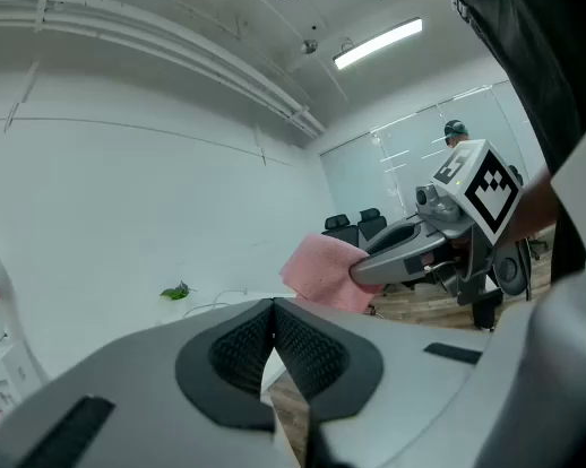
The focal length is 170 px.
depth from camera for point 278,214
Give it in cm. 218.3 centimetres, roughly.
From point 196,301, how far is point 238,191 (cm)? roughly 112.8 centimetres
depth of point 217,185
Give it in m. Somewhere near 1.480 metres.
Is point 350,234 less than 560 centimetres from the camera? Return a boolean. True
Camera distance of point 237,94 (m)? 2.037 metres.
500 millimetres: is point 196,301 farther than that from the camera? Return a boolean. True
